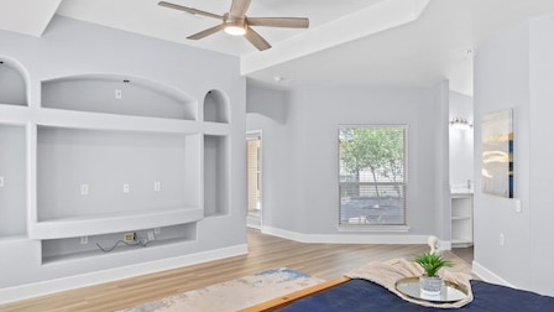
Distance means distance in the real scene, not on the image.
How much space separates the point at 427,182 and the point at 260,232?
337 centimetres

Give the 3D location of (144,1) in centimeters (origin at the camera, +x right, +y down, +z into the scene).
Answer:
(-133, -154, 380)

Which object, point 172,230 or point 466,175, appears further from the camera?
point 466,175

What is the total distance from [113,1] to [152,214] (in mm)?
2421

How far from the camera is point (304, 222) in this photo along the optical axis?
6.57 metres

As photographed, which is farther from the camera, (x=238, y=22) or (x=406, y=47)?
(x=406, y=47)

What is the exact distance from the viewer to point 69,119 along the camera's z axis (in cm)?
412

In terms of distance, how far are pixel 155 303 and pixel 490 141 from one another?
394 centimetres

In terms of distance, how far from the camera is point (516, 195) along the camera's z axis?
3.59 m

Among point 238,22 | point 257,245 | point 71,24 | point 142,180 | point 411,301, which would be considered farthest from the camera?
point 257,245

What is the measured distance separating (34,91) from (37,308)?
218 centimetres

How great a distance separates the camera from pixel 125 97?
495 centimetres

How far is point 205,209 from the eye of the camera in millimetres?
5617

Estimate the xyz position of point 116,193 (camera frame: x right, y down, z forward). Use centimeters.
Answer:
(-207, 49, 486)

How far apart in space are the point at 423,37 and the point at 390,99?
2551mm

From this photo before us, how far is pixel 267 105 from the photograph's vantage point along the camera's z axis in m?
6.72

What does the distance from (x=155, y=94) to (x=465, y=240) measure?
5.46m

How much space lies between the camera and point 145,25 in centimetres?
441

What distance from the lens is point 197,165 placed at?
16.9 ft

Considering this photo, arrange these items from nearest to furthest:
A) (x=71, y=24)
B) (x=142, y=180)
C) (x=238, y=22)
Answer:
(x=238, y=22)
(x=71, y=24)
(x=142, y=180)

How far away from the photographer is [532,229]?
11.0ft

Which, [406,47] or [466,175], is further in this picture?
[466,175]

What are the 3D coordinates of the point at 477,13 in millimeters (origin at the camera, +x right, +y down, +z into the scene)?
(1828, -1296, 3307)
